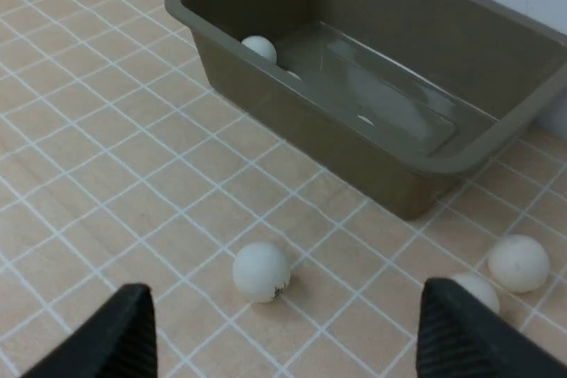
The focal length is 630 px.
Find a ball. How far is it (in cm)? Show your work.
Position in the image: (517, 256)
Edges: (499, 284), (539, 244)
Span in pixels = √((539 − 499)² + (284 − 244)²) = 57 px
Actual span ≈ 3.9 cm
Distance from the camera = focal length × actual span / span in pixels = 630 × 3.9 / 57 = 43.1 cm
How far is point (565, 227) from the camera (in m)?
0.500
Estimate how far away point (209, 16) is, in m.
0.582
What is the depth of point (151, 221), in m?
0.483
